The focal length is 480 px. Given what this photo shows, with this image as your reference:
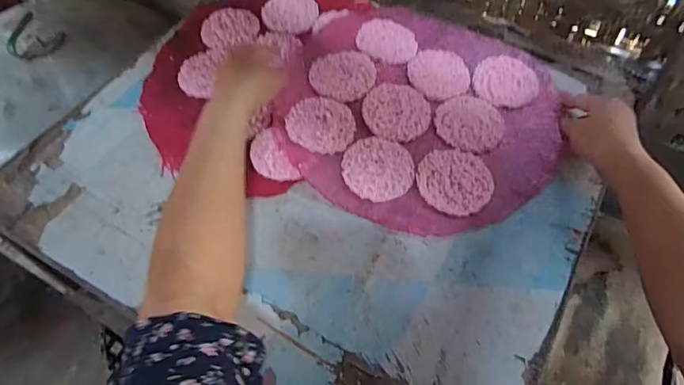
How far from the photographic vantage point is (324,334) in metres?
0.441

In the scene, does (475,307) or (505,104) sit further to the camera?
(505,104)

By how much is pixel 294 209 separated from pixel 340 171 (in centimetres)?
6.7

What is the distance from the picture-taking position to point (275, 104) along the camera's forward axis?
22.88 inches

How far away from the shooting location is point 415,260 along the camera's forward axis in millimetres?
478

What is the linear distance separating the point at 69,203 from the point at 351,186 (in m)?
0.308

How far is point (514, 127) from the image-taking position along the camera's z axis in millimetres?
565

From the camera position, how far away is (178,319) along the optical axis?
30.7 centimetres

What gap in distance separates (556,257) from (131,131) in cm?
49.5

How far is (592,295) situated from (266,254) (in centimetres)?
50.4

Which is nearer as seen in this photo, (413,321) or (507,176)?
(413,321)

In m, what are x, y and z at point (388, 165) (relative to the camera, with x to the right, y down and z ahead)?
(0.052, -0.030, 0.533)

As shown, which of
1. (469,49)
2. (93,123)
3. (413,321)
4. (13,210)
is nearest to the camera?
(413,321)

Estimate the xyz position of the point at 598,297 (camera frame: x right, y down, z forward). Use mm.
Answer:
(377, 154, 700)

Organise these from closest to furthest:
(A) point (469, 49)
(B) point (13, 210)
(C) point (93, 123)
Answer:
(B) point (13, 210) → (C) point (93, 123) → (A) point (469, 49)

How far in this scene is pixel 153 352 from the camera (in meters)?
0.296

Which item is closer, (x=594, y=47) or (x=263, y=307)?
(x=263, y=307)

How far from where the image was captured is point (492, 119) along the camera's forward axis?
569mm

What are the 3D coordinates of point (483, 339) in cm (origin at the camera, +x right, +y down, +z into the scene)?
(12.9, 13.4, 43.6)

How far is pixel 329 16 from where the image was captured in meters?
0.669

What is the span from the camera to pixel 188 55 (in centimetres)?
63.8

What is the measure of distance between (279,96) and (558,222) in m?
0.349

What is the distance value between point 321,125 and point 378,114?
71mm
